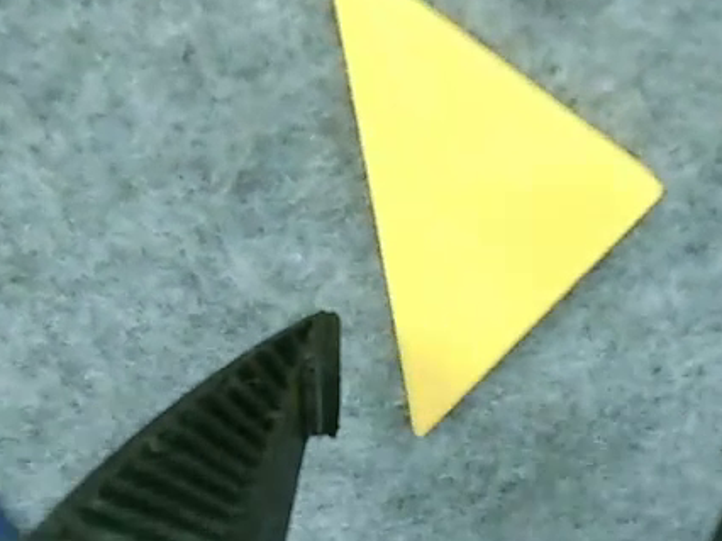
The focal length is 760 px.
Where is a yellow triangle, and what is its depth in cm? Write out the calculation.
Pixel: (499, 195)
Opposite edges: (370, 188), (611, 143)
Size in pixels = √((611 − 370)² + (188 − 143)²) = 245 px
Real size ≈ 4.1 cm
Depth = focal length × real size / size in pixels = 760 × 4.1 / 245 = 12.7 cm
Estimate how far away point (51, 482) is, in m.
0.168
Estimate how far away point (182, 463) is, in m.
0.089
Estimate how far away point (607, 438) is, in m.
0.158
